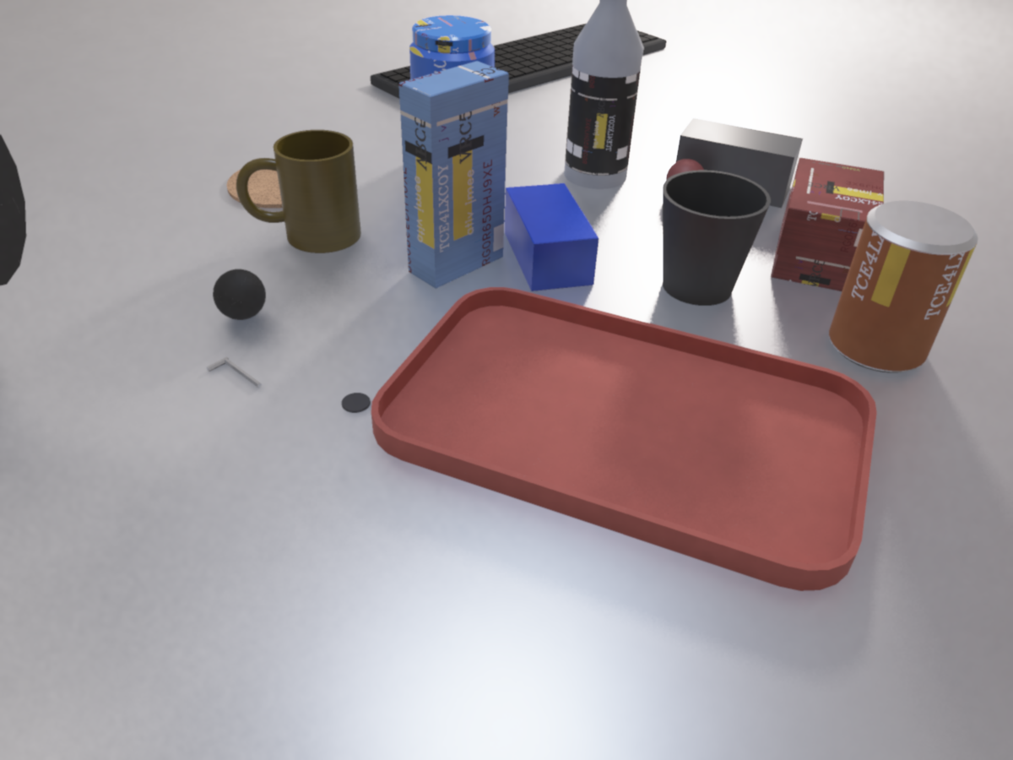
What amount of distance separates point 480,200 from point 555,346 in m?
0.146

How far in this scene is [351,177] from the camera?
724 mm

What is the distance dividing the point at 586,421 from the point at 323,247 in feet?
1.023

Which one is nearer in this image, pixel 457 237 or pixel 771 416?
pixel 771 416

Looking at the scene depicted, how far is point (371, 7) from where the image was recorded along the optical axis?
135.9 cm

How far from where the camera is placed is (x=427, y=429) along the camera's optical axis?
56.2cm

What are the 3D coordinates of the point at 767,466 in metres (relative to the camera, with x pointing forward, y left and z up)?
(0.544, -0.171, -0.057)

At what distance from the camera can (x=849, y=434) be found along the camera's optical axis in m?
0.571

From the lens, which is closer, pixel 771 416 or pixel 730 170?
pixel 771 416

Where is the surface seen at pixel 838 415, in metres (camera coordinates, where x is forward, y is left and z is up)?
(0.586, -0.234, -0.025)

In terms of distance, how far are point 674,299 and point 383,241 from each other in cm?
26.9

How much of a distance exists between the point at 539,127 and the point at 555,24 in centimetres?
42.6

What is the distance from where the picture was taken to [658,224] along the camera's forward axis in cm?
80.6

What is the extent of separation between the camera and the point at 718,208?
2.324 ft

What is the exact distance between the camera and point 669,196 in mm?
686

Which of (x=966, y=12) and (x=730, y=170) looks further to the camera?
(x=966, y=12)

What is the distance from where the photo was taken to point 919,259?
1.863 feet
